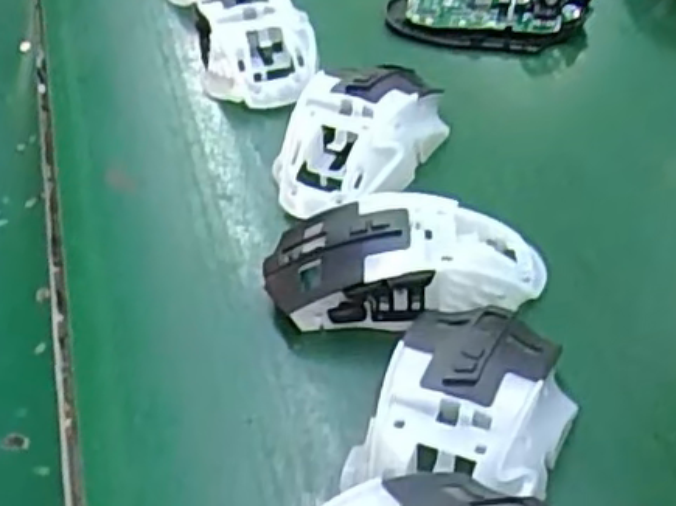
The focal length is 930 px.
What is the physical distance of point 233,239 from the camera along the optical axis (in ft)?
1.442

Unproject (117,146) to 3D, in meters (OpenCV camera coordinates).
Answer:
(-0.119, -0.057, 0.501)

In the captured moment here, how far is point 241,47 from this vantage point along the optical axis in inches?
20.31

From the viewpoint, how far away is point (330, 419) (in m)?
0.353

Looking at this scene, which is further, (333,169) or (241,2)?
(241,2)

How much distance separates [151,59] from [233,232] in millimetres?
162

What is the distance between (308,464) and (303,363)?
0.168ft

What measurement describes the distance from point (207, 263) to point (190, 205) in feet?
0.132

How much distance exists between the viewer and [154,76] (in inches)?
21.24

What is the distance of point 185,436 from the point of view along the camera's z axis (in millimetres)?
358

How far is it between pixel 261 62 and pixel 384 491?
0.312 meters

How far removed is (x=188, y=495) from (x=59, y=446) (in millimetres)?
56

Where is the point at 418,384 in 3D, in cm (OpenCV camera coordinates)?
(2.8, 4.6, 32.4)

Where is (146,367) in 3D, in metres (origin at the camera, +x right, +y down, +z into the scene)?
(-0.081, 0.048, 0.390)

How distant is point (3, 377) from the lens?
1.250 feet

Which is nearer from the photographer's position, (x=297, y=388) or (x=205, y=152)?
(x=297, y=388)

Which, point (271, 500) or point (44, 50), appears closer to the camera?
point (271, 500)

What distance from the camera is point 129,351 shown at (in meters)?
0.397

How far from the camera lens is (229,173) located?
0.479 meters

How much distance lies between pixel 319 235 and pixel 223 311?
0.188 feet

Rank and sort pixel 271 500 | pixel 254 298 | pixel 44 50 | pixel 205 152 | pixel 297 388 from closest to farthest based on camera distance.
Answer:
1. pixel 271 500
2. pixel 297 388
3. pixel 254 298
4. pixel 205 152
5. pixel 44 50

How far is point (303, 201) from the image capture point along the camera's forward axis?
0.434 metres

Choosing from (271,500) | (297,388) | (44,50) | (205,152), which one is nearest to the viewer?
(271,500)
